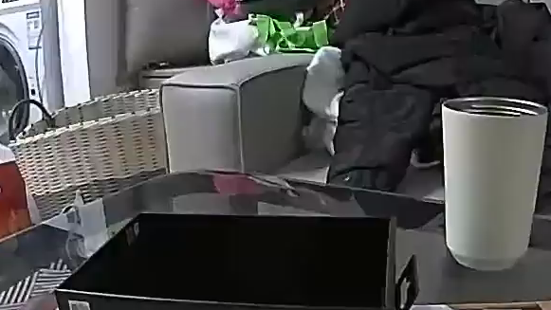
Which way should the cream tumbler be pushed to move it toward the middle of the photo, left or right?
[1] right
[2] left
[2]

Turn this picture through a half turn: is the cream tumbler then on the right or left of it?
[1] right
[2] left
[2]

